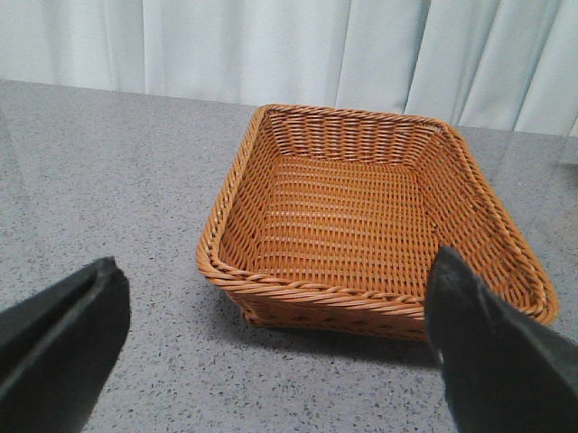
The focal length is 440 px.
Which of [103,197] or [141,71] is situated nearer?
[103,197]

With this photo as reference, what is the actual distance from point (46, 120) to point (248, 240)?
40.8cm

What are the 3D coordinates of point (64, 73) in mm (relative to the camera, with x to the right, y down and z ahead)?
(-365, -200, 724)

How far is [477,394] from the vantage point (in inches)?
3.27

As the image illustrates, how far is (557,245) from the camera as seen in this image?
46.1cm

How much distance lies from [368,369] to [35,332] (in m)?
0.276

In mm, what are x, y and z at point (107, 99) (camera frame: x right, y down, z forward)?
(-289, -153, 705)

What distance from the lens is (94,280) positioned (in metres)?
0.086

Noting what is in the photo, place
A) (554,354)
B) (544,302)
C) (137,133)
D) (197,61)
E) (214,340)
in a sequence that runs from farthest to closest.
(197,61) > (137,133) > (214,340) > (544,302) > (554,354)

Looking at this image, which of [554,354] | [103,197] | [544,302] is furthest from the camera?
[103,197]

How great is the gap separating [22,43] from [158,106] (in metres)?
0.235

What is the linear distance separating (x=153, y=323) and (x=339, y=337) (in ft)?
0.450

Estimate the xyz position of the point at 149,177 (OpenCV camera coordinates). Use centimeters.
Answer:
(-16.1, -2.2, 51.0)

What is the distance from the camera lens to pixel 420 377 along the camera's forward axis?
307mm

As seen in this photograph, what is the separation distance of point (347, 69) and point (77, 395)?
67.7cm

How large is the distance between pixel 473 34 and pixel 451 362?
682 mm

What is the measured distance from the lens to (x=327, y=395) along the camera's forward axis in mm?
289

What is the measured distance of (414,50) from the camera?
68.4cm

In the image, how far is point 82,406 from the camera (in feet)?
0.271

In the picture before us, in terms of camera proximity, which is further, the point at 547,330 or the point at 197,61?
the point at 197,61

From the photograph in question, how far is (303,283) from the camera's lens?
0.916ft

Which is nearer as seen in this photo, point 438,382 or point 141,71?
point 438,382

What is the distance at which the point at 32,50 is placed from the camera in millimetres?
706
